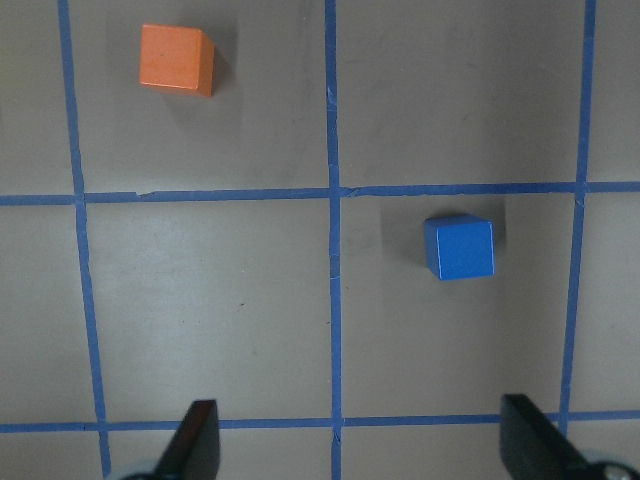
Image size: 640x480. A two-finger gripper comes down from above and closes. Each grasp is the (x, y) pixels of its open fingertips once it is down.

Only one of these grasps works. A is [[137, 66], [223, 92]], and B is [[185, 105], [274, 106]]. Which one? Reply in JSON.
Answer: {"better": "A", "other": "slips"}

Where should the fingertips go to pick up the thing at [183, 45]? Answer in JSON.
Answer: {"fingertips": [[177, 117], [187, 11]]}

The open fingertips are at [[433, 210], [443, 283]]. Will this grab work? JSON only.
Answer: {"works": true}

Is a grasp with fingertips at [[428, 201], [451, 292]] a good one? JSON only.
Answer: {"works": true}

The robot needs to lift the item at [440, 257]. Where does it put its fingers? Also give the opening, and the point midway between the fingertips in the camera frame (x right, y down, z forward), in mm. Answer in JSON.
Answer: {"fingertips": [[414, 241], [495, 247]], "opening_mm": 76, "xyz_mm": [123, 4, 432]}

